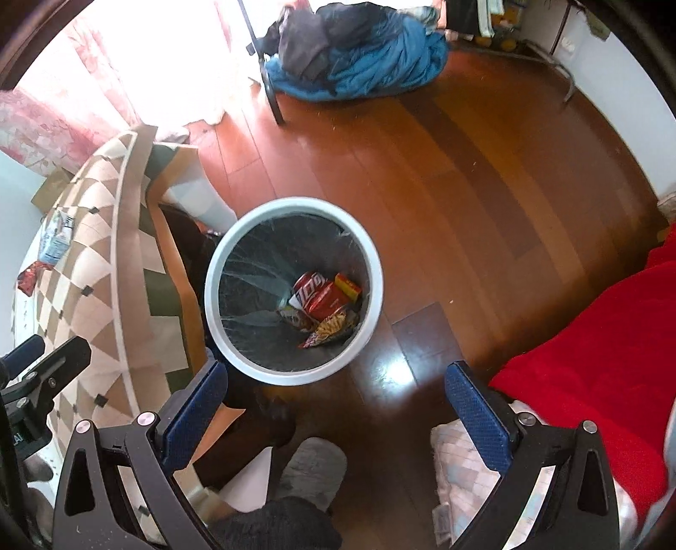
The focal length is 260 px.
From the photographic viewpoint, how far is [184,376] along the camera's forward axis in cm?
28.9

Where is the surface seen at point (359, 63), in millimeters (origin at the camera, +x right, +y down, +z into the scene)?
(67, -634, 594)

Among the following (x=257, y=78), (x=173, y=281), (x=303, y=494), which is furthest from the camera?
(x=257, y=78)

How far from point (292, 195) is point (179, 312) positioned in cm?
46.1

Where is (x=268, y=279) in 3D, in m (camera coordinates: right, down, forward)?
(-0.132, 0.007, 0.488)

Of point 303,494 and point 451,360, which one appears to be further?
point 451,360

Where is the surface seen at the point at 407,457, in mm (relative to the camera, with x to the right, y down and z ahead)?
(164, 424, 488)

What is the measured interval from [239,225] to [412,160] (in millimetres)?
536

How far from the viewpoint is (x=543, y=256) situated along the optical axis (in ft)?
1.835

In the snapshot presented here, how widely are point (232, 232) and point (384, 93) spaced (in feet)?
2.392

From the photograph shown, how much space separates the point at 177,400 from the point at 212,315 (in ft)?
0.953

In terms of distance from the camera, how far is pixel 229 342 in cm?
33.6

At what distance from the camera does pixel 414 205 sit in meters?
0.639

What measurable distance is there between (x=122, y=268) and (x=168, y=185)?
0.278m

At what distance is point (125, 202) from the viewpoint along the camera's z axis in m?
0.290

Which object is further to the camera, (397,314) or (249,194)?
(249,194)

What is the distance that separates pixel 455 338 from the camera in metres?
0.547

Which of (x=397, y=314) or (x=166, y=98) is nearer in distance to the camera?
(x=397, y=314)

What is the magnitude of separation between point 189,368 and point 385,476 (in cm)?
50.5

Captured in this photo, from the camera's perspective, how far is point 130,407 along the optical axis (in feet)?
0.574

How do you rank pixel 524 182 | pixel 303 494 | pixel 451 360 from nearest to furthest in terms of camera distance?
pixel 303 494
pixel 451 360
pixel 524 182

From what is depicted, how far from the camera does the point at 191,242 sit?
1.827 feet

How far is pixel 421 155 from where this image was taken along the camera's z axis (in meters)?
0.676
